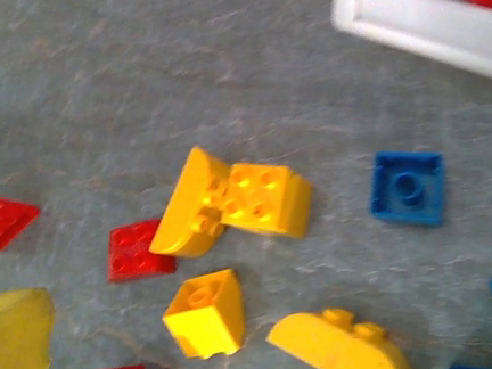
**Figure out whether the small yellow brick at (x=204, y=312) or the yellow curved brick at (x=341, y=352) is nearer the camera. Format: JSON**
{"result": "yellow curved brick"}

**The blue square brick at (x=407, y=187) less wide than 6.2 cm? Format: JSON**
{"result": true}

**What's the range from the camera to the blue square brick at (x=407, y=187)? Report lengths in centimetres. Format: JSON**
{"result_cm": 21.7}

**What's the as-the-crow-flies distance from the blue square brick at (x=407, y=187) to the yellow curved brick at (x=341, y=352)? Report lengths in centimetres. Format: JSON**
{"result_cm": 8.2}

